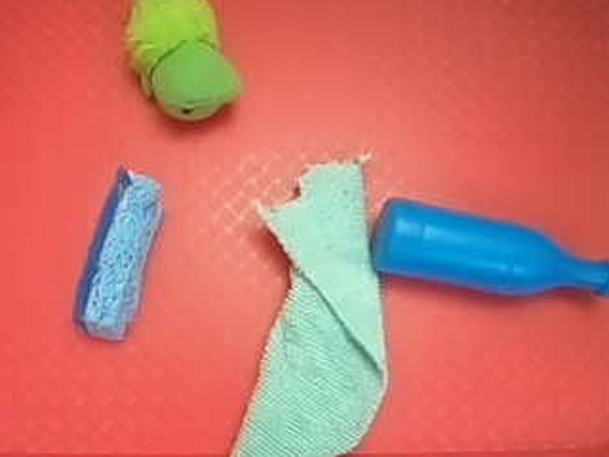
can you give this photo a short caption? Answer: assorted items on a red surface
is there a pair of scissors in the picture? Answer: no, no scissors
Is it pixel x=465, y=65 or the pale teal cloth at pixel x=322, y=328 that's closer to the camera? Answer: The pale teal cloth at pixel x=322, y=328.
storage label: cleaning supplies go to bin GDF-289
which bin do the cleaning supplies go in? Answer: bin GDF-289
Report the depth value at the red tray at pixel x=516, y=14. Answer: Estimated at 34.9cm.
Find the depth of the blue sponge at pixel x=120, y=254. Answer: Somewhere near 28.6cm.
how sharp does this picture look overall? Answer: it's a bit soft and low-res, but the objects are still easy to make out.
